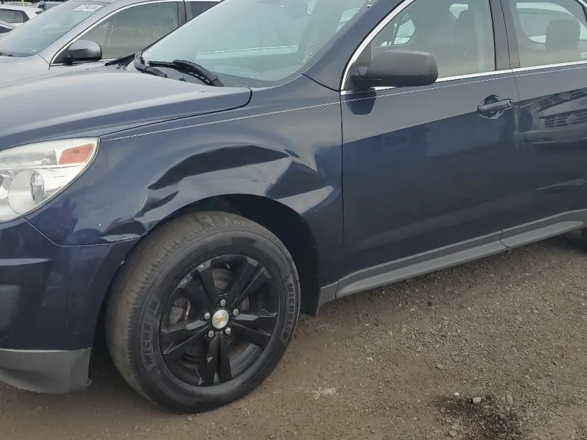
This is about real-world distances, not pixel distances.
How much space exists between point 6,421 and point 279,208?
139cm

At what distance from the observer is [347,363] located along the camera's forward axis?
3.36 m

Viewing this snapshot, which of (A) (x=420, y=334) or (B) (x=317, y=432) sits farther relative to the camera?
(A) (x=420, y=334)

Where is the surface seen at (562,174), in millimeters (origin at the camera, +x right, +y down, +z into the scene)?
(1543, -261, 4057)

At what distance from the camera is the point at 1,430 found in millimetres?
2817

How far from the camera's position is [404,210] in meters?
3.35

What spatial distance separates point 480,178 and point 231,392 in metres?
1.65

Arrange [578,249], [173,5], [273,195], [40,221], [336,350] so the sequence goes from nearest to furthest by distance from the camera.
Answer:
[40,221] → [273,195] → [336,350] → [578,249] → [173,5]

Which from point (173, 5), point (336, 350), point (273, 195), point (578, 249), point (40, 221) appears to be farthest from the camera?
point (173, 5)

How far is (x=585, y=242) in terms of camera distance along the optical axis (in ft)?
15.6

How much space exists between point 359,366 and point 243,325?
0.71m

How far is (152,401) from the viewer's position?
281 cm

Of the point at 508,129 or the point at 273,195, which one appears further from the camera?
the point at 508,129

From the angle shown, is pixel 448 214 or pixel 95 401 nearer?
pixel 95 401

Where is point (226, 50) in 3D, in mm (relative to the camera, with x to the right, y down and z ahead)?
(-345, -869, 3610)

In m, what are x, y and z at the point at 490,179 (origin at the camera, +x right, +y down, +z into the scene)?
(1.02, -0.21, 3.65)

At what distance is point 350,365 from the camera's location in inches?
132

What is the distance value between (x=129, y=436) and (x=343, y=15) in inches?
82.3

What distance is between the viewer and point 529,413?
9.75 feet

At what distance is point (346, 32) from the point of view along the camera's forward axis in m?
3.19

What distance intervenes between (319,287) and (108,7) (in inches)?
158

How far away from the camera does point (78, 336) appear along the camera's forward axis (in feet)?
8.45

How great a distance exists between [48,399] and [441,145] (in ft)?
6.89
